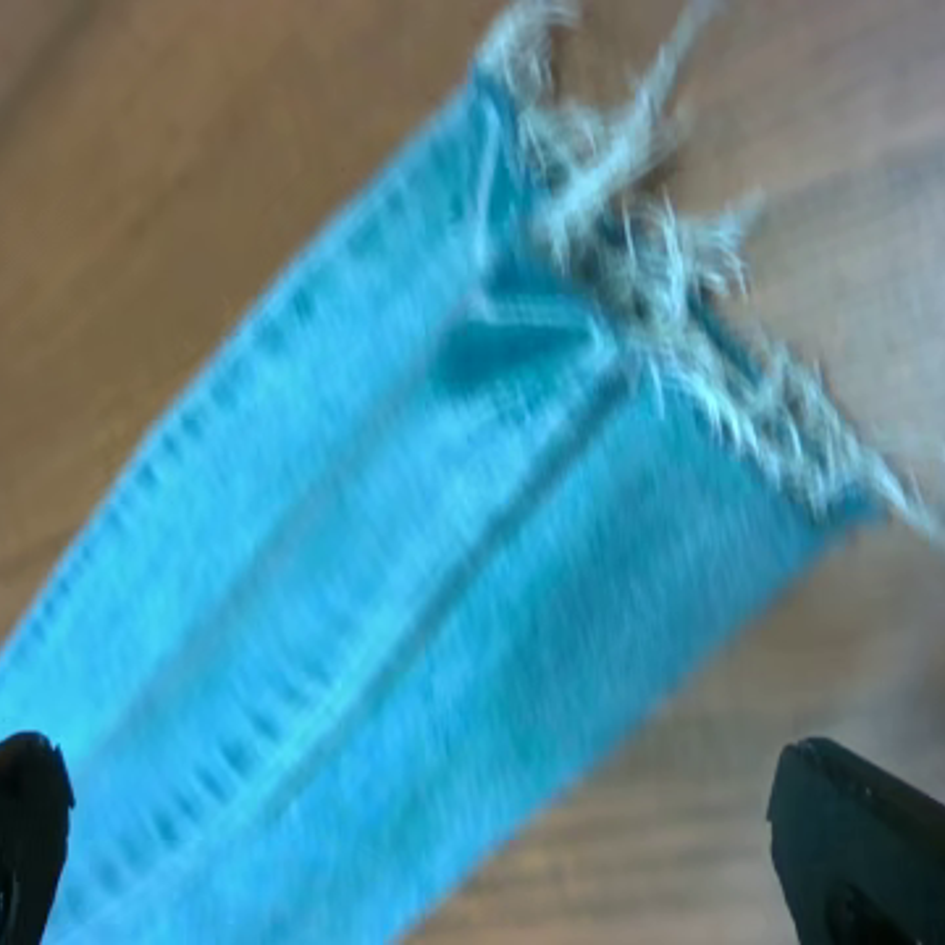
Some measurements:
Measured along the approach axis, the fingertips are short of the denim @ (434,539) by 11.0 cm.
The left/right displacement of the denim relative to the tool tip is 0.3 cm right.
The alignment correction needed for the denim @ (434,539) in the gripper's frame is 0.3 cm right and 3.0 cm down.
